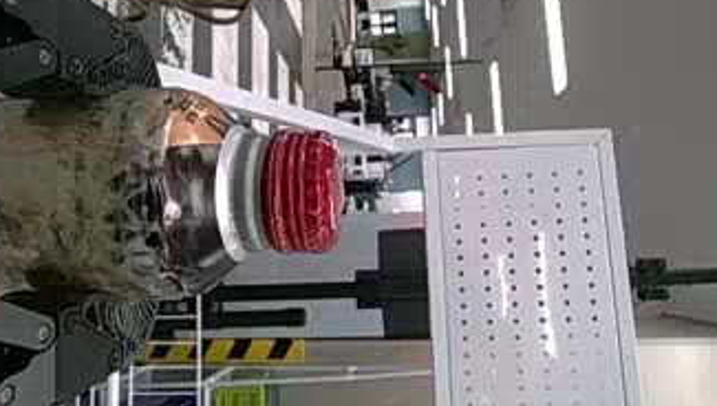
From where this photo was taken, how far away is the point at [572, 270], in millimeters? Somewhere near 480mm.
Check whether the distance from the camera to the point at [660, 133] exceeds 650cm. nope
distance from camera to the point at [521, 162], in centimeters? It's roughly 50cm from the lens.
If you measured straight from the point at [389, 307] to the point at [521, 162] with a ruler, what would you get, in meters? Just about 0.97m.
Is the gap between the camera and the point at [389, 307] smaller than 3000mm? yep
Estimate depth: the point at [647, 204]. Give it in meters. Somewhere near 2.80m.
